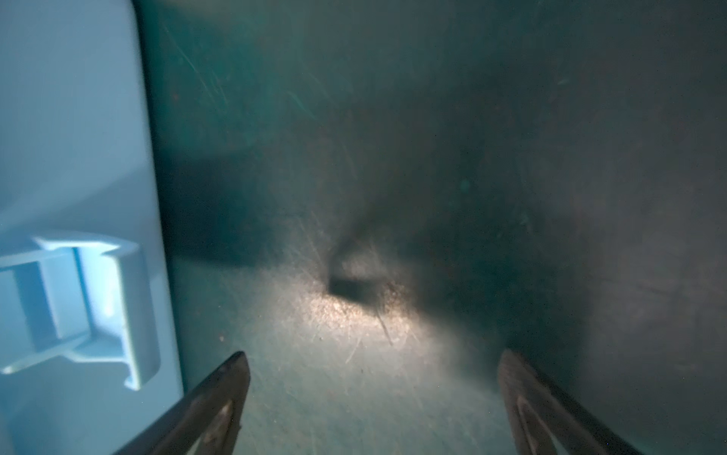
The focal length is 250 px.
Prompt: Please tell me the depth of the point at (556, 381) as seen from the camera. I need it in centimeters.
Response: The picture puts the point at (556, 381) at a depth of 9.2 cm.

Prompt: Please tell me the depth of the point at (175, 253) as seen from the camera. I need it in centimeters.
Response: The picture puts the point at (175, 253) at a depth of 14.7 cm.

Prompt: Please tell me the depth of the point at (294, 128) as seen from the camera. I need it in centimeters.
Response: The picture puts the point at (294, 128) at a depth of 10.7 cm.

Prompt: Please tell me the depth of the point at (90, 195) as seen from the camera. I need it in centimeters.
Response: The picture puts the point at (90, 195) at a depth of 10.9 cm.

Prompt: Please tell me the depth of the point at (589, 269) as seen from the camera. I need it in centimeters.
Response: The picture puts the point at (589, 269) at a depth of 8.3 cm.

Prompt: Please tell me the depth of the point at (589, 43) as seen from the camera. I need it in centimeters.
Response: The picture puts the point at (589, 43) at a depth of 7.3 cm.

